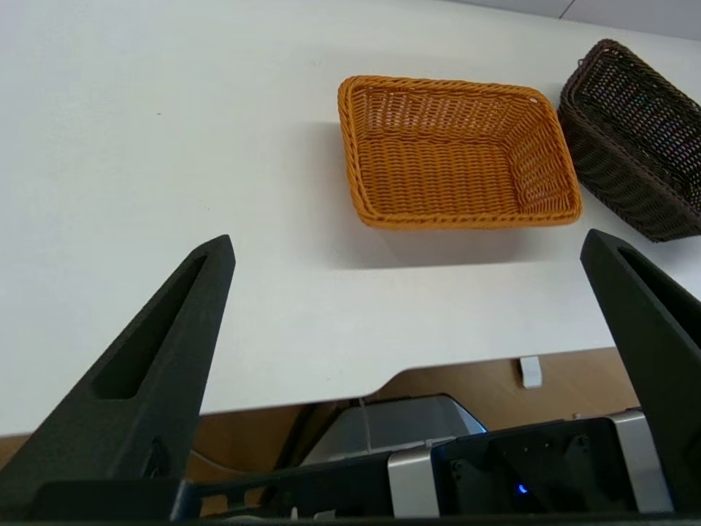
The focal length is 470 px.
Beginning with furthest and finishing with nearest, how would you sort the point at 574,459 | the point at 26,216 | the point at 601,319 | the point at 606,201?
the point at 606,201 > the point at 601,319 > the point at 574,459 > the point at 26,216

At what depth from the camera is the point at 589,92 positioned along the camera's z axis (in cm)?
70.4

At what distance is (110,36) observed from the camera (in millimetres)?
585

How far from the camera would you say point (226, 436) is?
1133 mm

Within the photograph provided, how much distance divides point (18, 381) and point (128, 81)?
1.146 feet

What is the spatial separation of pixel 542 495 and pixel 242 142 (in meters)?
0.556

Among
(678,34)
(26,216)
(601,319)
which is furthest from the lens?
(678,34)

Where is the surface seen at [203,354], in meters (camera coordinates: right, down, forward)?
(-0.030, 0.019, 0.099)

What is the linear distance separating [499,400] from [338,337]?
91.5 centimetres

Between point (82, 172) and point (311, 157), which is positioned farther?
point (311, 157)

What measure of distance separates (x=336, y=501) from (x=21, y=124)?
520 millimetres

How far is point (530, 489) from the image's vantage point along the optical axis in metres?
0.536

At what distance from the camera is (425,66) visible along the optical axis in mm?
697

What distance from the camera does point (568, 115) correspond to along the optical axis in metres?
0.602

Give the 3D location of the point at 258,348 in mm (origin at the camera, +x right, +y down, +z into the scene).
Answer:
(-96, 90, 504)

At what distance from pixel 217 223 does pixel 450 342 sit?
304mm

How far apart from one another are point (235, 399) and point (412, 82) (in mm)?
408

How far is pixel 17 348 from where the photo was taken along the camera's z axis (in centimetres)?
45.1

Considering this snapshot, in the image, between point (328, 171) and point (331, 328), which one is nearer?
point (331, 328)

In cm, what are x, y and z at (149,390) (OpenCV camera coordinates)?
(-3.2, 2.0, 7.7)

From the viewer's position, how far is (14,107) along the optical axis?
0.529 m

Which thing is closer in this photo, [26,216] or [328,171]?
[26,216]

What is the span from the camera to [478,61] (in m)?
0.728
